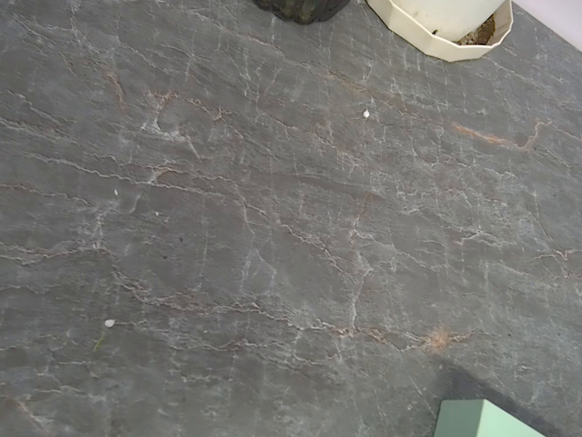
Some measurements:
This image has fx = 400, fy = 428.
Where along the depth axis is the surface at (98, 19), counting from the camera? (in cm) Just the number.
25.3
Does the surface at (555, 35) appear closer to the camera than the surface at (165, 115) in this picture? (Y/N)
N
Taking depth into account, what's the distance between the surface at (42, 311) and the surface at (65, 235)? (in cm) Just the number.
3.6
Measure how far the surface at (192, 306) and the surface at (555, 35) are from each other. (in cm) Just the number.
46.3
